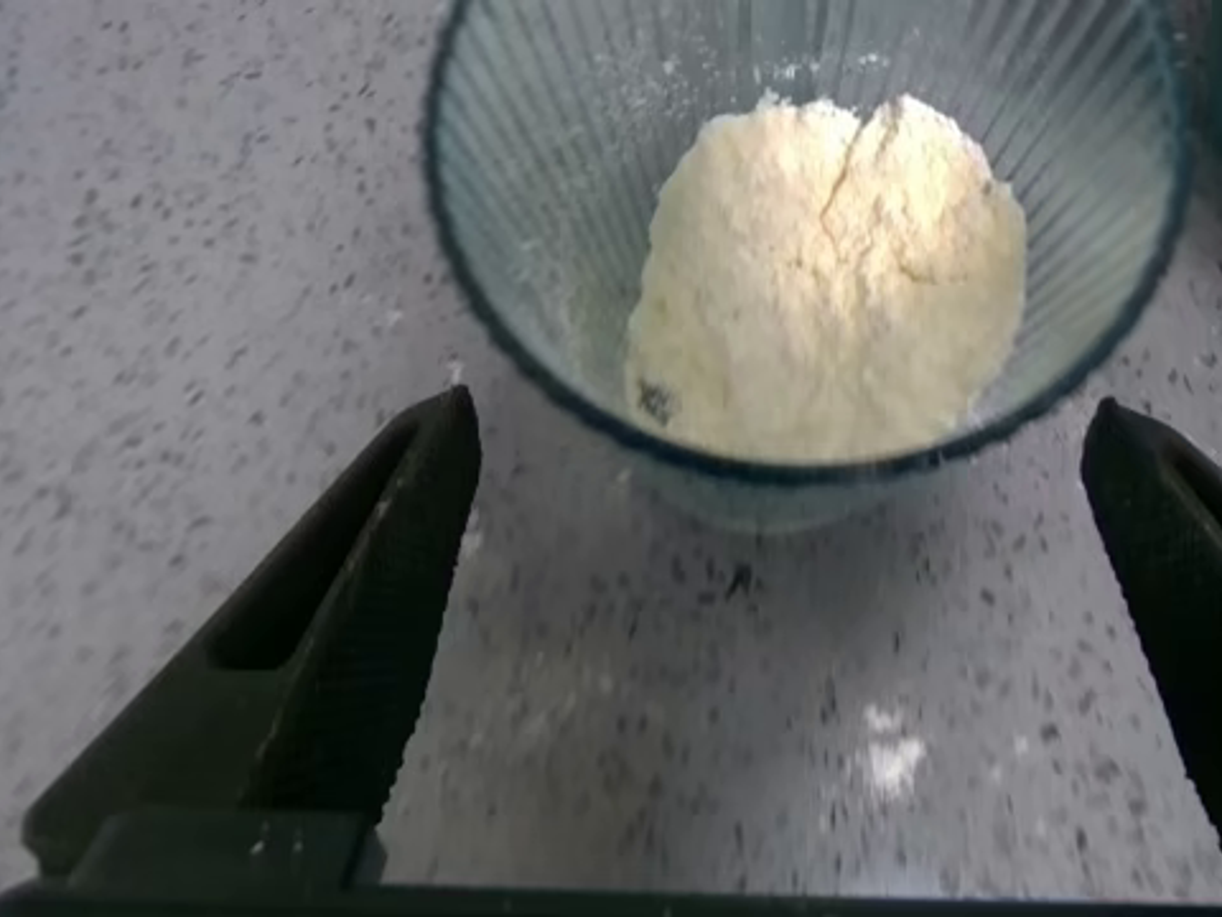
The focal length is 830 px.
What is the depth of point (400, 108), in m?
0.214
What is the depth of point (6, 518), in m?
0.193
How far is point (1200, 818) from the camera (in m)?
0.174
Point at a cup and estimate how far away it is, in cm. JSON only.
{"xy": [520, 177], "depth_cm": 10.8}
